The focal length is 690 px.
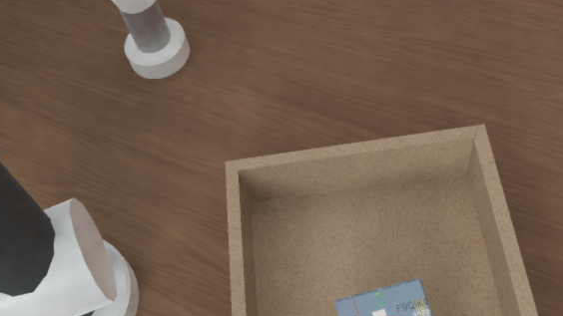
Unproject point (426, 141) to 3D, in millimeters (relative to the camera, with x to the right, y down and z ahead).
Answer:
(142, -17, 695)

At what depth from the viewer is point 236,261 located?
65.4 cm

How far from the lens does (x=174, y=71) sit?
88.0 centimetres

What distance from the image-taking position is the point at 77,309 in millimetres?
623

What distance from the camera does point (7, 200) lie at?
53.1 cm

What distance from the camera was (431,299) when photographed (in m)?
0.685

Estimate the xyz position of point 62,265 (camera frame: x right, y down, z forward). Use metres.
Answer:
(-0.197, 0.097, 0.600)

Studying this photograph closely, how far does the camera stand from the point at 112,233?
77.5cm

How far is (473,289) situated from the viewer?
685mm

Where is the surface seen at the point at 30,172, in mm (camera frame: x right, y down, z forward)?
(-315, 18, 837)

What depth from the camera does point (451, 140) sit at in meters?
0.692

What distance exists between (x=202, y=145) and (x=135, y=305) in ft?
0.697

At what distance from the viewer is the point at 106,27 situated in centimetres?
94.9

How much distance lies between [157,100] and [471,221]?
40.6cm

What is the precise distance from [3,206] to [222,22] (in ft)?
1.553
